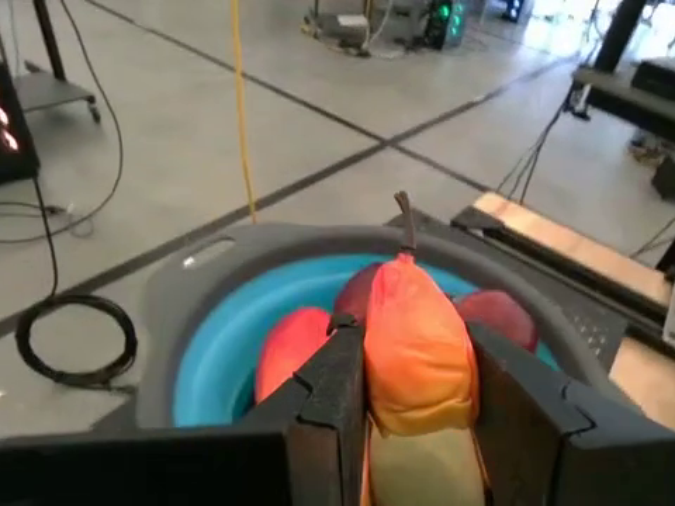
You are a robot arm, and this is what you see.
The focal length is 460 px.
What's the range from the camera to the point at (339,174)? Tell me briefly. The range from the camera to the point at (339,174) is 2455 mm.
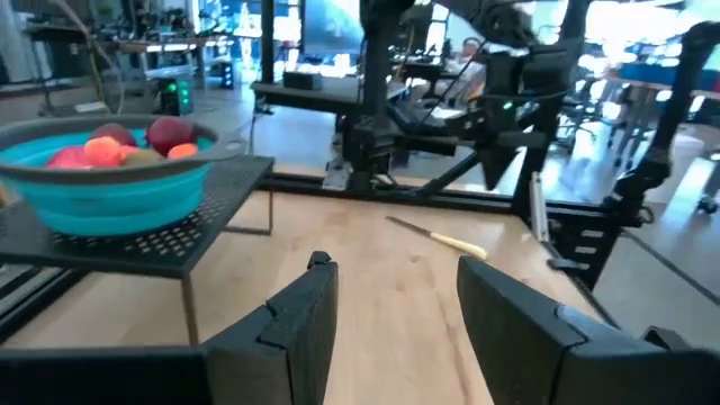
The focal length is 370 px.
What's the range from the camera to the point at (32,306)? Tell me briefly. The range from the camera to the point at (32,306) is 415 mm.
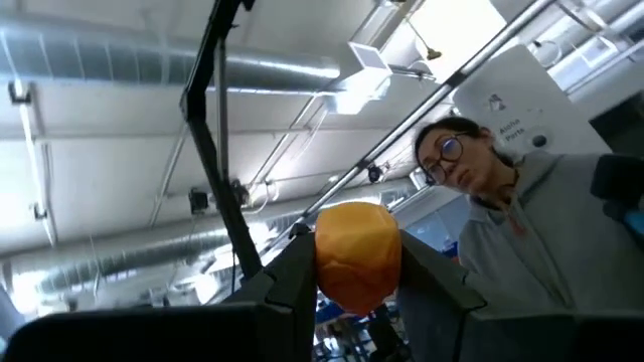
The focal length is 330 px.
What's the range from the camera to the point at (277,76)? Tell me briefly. The range from the camera to the point at (277,76) is 2085 mm.
